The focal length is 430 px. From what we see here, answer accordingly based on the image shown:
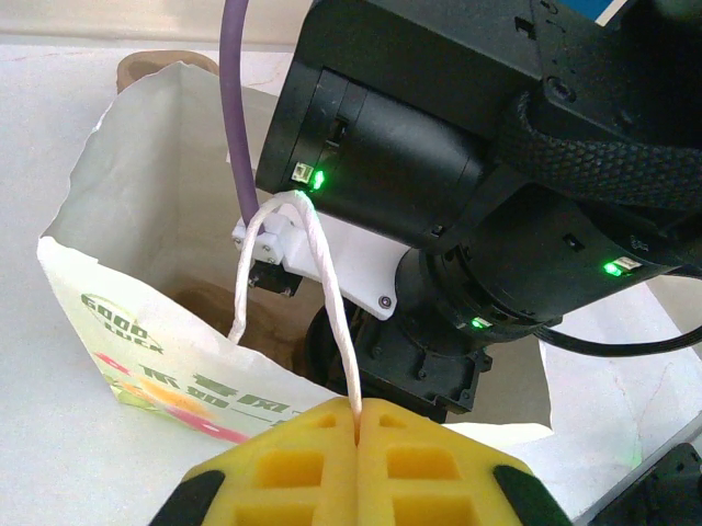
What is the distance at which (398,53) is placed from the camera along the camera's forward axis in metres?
0.091

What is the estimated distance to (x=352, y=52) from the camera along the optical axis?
92 mm

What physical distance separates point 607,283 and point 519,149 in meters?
0.055

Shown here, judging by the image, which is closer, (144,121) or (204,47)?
(144,121)

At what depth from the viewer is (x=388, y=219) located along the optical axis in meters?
0.120

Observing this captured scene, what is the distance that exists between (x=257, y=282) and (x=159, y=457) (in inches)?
9.08

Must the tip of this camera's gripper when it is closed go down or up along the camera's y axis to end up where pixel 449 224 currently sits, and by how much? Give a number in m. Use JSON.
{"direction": "up", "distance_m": 0.045}

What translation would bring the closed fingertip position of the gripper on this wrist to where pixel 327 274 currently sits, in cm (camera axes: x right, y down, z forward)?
(-0.7, -3.2, 0.4)

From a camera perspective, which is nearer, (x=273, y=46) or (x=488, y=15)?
(x=488, y=15)

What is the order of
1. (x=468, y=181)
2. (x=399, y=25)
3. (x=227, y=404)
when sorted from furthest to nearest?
(x=227, y=404)
(x=468, y=181)
(x=399, y=25)

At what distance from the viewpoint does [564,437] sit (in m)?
0.489

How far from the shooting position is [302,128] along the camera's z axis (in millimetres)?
102

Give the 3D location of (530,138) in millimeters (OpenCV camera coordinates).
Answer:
(39, -27, 94)

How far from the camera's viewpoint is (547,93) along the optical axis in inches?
3.56

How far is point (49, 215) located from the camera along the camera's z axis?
0.407 m

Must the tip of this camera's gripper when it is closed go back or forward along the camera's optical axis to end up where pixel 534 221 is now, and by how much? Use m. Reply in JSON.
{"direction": "forward", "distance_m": 0.031}

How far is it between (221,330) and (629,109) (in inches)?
13.20

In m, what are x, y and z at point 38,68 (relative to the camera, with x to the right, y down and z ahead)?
(-0.353, -0.219, 0.482)

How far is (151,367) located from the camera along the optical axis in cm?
20.2

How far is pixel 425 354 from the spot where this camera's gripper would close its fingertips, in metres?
0.109

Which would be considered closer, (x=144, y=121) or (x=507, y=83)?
(x=507, y=83)

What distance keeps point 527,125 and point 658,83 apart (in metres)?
0.049

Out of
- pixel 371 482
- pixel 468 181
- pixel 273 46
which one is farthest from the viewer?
pixel 273 46

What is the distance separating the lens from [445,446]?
7.1 centimetres

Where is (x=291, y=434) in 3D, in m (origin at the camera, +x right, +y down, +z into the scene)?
(-0.011, 0.030, 0.075)

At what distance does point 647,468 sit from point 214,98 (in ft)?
1.984
